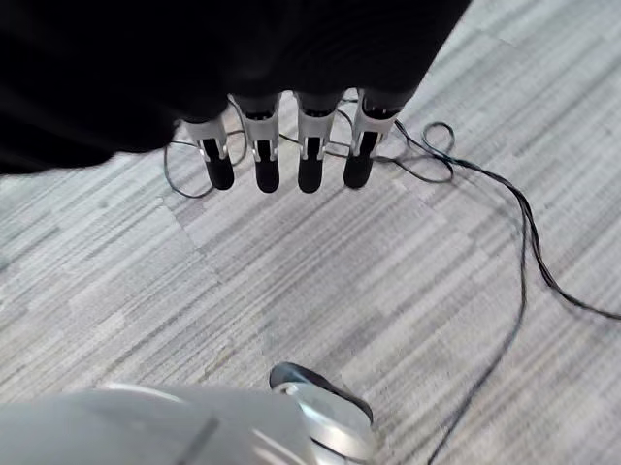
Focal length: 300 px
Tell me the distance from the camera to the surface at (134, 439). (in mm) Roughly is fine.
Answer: 182 mm
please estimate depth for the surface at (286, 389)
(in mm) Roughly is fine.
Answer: 360 mm
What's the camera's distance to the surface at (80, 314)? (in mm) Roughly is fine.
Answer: 655 mm
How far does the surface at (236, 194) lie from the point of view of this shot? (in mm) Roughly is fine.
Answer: 702 mm
